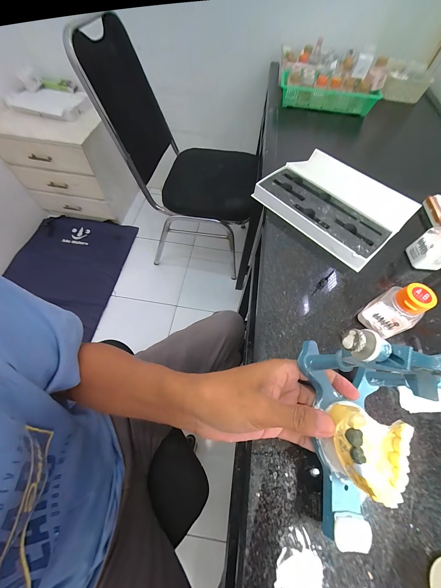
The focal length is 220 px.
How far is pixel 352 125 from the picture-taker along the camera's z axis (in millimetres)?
709

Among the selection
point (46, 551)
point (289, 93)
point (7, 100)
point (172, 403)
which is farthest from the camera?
point (7, 100)

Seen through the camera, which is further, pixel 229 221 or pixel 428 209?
pixel 229 221

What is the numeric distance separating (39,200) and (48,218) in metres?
0.108

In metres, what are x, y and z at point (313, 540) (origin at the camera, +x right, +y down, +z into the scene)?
(0.079, 0.210, 0.188)

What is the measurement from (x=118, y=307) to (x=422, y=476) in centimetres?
118.6

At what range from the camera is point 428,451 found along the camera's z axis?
222 millimetres

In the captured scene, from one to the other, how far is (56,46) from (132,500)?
1000 mm

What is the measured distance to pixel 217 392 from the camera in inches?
7.24

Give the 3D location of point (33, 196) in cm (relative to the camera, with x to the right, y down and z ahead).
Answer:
(-103.3, -53.6, 122.0)

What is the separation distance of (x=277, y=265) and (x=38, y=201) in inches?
59.65

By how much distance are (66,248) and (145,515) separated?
1296 mm

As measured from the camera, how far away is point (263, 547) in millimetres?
185

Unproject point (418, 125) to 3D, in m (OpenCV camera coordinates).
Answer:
(0.810, -0.692, 0.905)

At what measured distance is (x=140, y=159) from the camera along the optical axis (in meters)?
1.017

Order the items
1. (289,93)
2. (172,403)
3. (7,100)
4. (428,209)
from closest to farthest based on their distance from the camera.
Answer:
(172,403) → (428,209) → (289,93) → (7,100)

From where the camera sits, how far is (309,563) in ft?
0.594

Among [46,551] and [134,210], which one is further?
[134,210]

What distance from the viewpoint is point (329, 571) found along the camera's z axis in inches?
7.06

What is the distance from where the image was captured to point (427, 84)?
0.718m

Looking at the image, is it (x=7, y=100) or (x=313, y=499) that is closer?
(x=313, y=499)

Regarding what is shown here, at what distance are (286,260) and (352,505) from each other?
269 mm

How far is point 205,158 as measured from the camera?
110.8 centimetres
